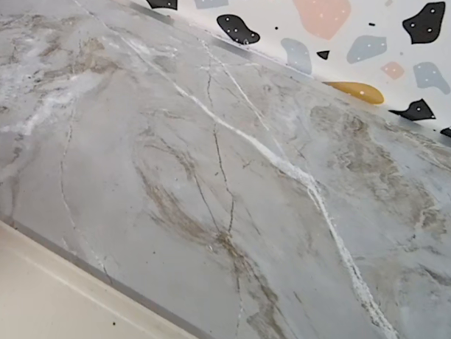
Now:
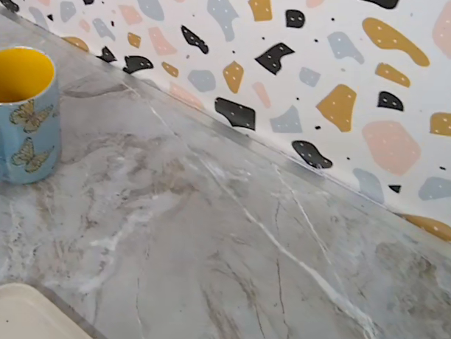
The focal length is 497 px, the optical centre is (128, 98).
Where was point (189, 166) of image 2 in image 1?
[110, 45]
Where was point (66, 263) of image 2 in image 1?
out of view
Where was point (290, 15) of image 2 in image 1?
out of view
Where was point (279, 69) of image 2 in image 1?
out of view
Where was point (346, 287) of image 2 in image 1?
[286, 150]
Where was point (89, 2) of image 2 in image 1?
out of view
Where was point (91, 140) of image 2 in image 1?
out of view
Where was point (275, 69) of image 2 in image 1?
out of view
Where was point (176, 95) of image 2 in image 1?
out of view
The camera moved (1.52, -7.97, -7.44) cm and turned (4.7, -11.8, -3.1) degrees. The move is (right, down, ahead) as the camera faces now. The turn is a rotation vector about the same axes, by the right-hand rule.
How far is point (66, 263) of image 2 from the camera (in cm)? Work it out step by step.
In image 1: out of view, so can't triangulate
Estimated depth ≈ 47.6 cm
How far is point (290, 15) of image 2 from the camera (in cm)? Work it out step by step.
In image 1: out of view, so can't triangulate
Estimated depth ≈ 51.8 cm
